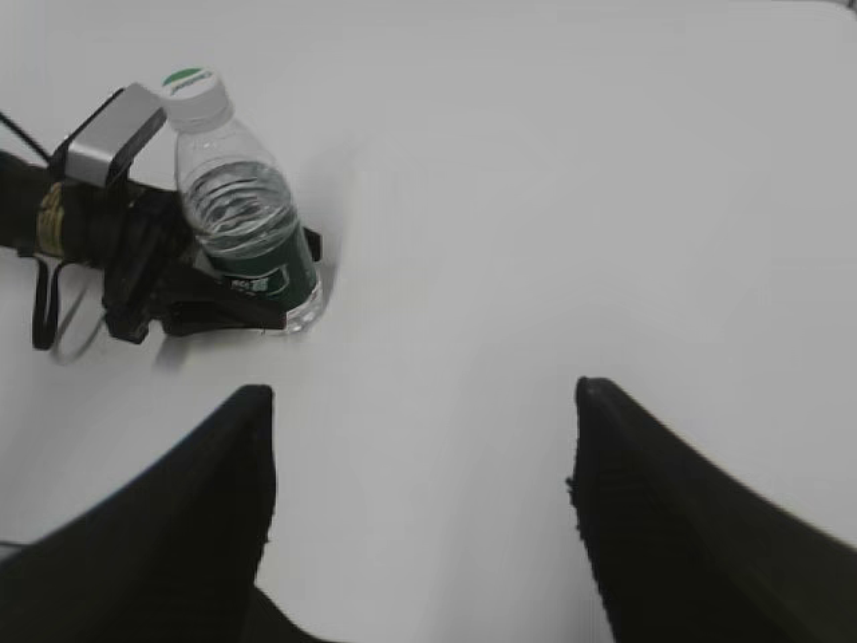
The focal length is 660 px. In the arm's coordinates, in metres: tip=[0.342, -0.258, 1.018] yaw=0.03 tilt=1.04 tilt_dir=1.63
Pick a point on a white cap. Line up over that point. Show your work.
White cap: pixel (194, 99)
Where the gripper would land: (445, 640)
Offset right in the image ≈ -0.111 m
Offset up in the image ≈ 0.212 m
Image right, in the arm's axes = (cos(yaw), sin(yaw)) = (cos(0.03), sin(0.03)) = (1.000, 0.030)
Image up, in the arm's axes = (-sin(yaw), cos(yaw)) = (-0.030, 1.000)
Move = offset right × image right + offset up × image up = -0.111 × (1.000, 0.030) + 0.212 × (-0.030, 1.000) = (-0.117, 0.209) m
Goal = tip + move = (0.342, -0.258) + (-0.117, 0.209) = (0.225, -0.049) m
Distance to move = √((-0.117)² + 0.209²) = 0.240 m
Lined up to begin with (within 0.02 m)? 0.240 ≥ 0.02, so no
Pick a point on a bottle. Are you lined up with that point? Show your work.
Bottle: pixel (236, 194)
Where the gripper would land: (445, 640)
Offset right in the image ≈ -0.102 m
Offset up in the image ≈ 0.198 m
Image right, in the arm's axes = (cos(yaw), sin(yaw)) = (cos(0.03), sin(0.03)) = (1.000, 0.030)
Image up, in the arm's axes = (-sin(yaw), cos(yaw)) = (-0.030, 1.000)
Move = offset right × image right + offset up × image up = -0.102 × (1.000, 0.030) + 0.198 × (-0.030, 1.000) = (-0.108, 0.195) m
Goal = tip + move = (0.342, -0.258) + (-0.108, 0.195) = (0.234, -0.063) m
Distance to move = √((-0.108)² + 0.195²) = 0.223 m
Lined up (within 0.02 m)? 0.223 ≥ 0.02, so no
